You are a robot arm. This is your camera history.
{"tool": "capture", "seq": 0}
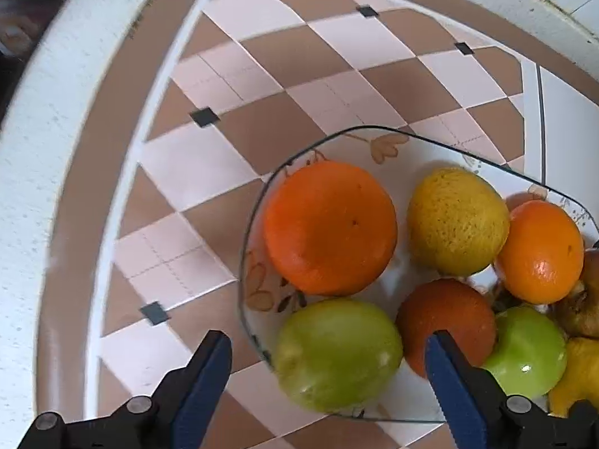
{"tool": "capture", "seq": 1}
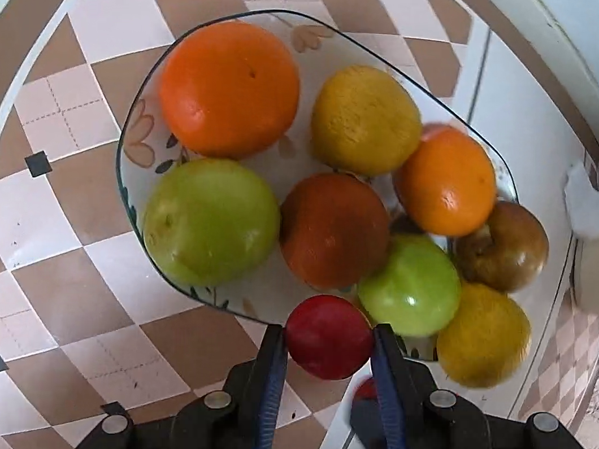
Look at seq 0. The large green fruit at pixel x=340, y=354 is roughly 0.054 meters across.
